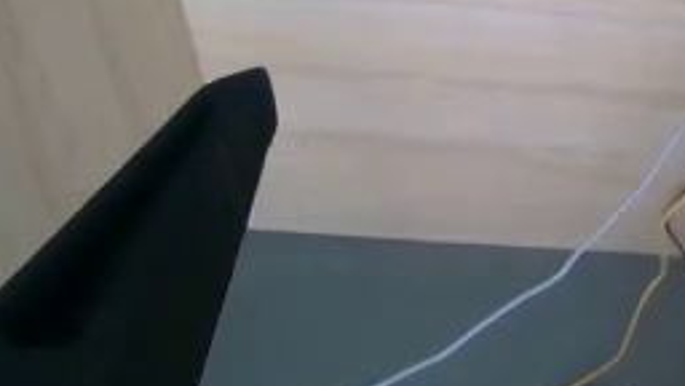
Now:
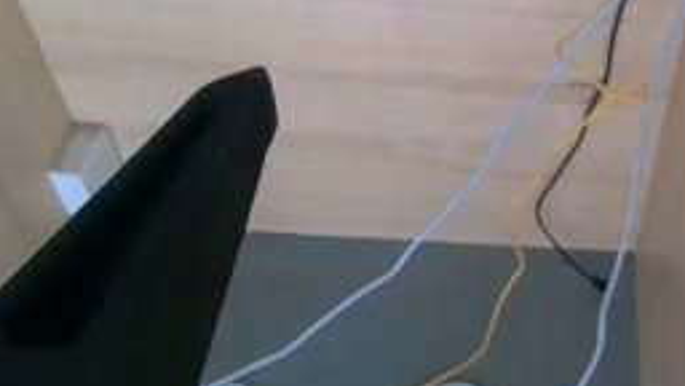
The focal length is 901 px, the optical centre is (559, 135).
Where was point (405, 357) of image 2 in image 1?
[540, 363]
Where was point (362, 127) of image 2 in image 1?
[504, 136]
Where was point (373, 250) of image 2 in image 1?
[496, 257]
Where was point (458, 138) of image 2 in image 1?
[599, 146]
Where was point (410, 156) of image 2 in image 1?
[547, 165]
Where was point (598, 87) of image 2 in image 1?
out of view
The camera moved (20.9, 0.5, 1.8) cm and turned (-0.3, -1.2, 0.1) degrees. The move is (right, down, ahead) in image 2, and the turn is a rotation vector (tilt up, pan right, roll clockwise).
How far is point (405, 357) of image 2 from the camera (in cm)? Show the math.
In image 1: (540, 363)
Lens distortion: small
With the camera's turn undone = (540, 363) rotated by (0.3, 1.2, -0.1) degrees = (559, 358)
Parallax in x = 559 - 405 = 154 px
Pixels from centre = 559 - 559 = 0 px
Depth = (focal length · move right - pixels from centre · move ahead) / parallax = (901 · 20.9 - 0 · 1.8) / 154 = (18830.9 - 0) / 154 = 18830.9 / 154 = 122.3 cm
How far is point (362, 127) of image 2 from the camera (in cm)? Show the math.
In image 1: (504, 136)
Lens distortion: small
With the camera's turn undone = (504, 136) rotated by (0.3, 1.2, -0.1) degrees = (523, 131)
Parallax in x = 523 - 362 = 161 px
Pixels from centre = 523 - 559 = -36 px
Depth = (focal length · move right - pixels from centre · move ahead) / parallax = (901 · 20.9 - (-36) · 1.8) / 161 = (18830.9 - (-64.8)) / 161 = 18895.7 / 161 = 117.4 cm
